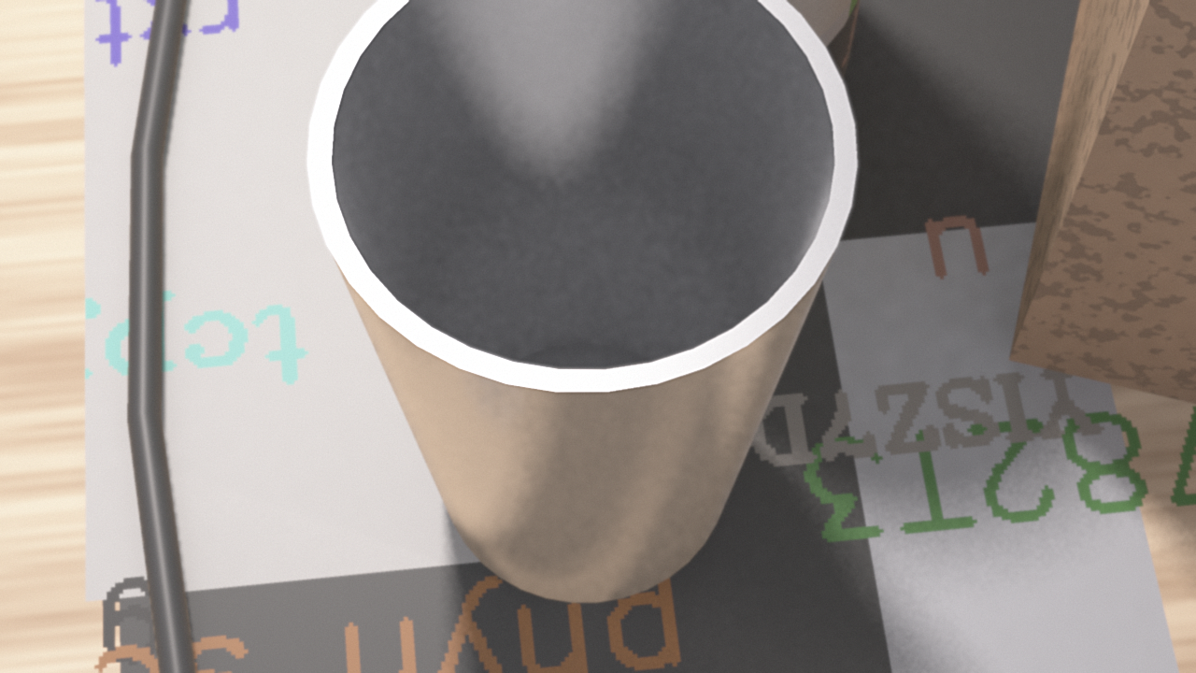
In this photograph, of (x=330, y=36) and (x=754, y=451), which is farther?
(x=330, y=36)

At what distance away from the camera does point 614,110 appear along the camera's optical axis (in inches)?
13.32

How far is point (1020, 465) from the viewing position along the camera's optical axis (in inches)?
15.34

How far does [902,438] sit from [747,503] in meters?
0.03

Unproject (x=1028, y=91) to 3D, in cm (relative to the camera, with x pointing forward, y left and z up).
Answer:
(42.6, -8.5, 4.8)

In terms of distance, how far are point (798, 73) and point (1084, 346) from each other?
0.11 metres

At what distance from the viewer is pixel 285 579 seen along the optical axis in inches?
14.94

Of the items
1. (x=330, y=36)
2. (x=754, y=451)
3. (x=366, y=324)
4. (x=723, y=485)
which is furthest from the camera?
(x=330, y=36)

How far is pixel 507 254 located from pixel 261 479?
2.52 inches

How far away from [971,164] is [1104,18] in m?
0.06

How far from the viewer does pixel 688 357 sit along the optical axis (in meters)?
0.28

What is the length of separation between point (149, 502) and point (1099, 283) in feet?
0.55

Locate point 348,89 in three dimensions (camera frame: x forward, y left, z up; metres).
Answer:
(0.297, 0.034, 0.034)

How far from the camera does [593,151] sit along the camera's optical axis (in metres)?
0.35

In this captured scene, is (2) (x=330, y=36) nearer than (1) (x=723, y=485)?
No

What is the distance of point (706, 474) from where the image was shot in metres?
0.33

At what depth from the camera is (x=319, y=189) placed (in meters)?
0.29

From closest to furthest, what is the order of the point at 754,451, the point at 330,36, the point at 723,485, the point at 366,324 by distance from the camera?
1. the point at 366,324
2. the point at 723,485
3. the point at 754,451
4. the point at 330,36

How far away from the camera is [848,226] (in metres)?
0.41

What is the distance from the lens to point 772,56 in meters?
0.31

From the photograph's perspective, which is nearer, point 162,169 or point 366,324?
point 366,324

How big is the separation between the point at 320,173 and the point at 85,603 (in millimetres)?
123

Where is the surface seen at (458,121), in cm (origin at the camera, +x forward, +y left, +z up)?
(33.1, 2.1, 3.3)
